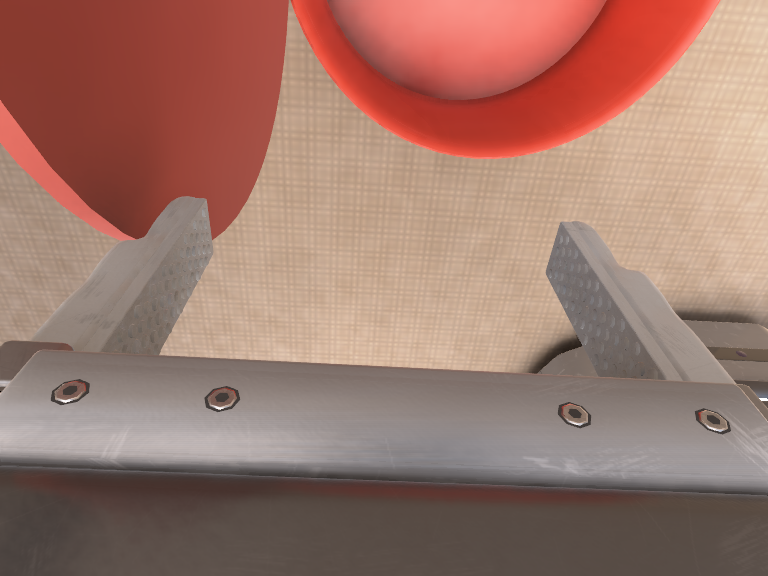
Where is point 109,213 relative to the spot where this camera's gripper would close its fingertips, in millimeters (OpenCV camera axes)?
(-81, -5, -15)

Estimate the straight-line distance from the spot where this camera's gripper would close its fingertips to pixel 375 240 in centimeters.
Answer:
46.7

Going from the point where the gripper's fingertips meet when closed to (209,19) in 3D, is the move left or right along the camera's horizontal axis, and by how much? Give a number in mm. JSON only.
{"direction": "left", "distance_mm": 71}

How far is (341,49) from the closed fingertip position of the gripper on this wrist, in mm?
326

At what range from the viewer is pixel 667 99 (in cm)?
54.0

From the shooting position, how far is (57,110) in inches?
4.79

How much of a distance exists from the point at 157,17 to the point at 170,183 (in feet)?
0.177

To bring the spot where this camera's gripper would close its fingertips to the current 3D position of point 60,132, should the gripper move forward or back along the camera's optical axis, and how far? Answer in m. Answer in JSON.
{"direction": "back", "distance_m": 0.040}

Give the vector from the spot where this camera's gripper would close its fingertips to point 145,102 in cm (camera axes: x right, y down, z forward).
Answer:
(-7.7, -4.3, -0.2)

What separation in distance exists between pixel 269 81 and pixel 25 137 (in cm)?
20.5

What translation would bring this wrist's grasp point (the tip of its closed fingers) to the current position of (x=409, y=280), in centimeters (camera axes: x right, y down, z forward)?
(3.3, 0.7, 49.9)

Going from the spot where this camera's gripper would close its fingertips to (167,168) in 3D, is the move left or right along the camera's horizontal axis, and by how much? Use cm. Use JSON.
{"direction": "left", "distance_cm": 7.8}

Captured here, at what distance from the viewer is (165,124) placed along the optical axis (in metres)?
0.176

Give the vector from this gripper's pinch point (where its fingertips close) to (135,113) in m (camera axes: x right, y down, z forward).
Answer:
(-0.077, -0.038, -0.007)

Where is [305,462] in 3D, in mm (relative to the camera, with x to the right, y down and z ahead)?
(-10, 22, 63)

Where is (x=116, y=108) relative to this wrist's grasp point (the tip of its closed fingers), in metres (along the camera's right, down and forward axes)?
(-0.078, -0.036, -0.017)

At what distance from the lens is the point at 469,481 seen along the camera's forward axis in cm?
6.4

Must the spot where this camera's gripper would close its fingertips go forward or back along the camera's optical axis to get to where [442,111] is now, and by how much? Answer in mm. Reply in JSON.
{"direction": "forward", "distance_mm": 320}

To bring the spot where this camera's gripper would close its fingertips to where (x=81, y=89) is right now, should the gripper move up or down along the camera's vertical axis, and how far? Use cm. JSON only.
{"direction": "up", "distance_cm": 3.5}

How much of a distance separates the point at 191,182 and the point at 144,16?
6.3 centimetres
